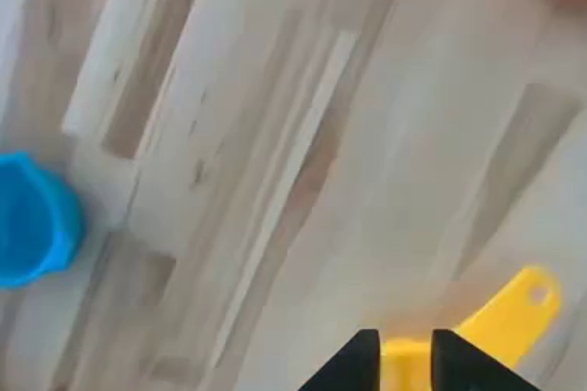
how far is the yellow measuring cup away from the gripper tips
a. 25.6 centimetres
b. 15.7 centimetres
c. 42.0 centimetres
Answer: b
